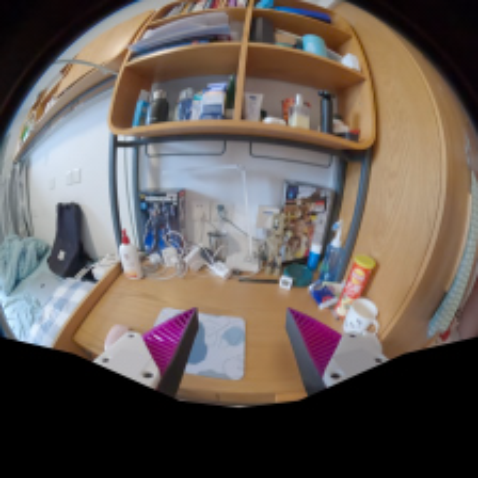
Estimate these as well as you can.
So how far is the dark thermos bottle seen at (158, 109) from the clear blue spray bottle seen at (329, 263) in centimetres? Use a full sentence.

Measured point to point, the dark thermos bottle seen at (158, 109) and the clear blue spray bottle seen at (329, 263) are 83.0 cm apart.

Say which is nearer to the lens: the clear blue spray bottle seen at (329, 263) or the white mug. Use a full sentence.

Of the clear blue spray bottle seen at (329, 263) and the white mug, the shallower in depth is the white mug.

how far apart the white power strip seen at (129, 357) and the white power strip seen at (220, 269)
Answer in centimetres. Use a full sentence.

The white power strip seen at (220, 269) lies at a distance from the white power strip seen at (129, 357) of about 64.9 cm.

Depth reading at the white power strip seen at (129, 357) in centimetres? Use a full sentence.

The camera sees the white power strip seen at (129, 357) at a depth of 6.7 cm.

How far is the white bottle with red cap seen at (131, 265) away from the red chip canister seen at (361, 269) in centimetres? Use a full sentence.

The distance of the white bottle with red cap seen at (131, 265) from the red chip canister seen at (361, 269) is about 78.6 cm.

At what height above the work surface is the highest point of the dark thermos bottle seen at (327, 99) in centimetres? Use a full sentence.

The top of the dark thermos bottle seen at (327, 99) is 70.6 cm above the work surface.

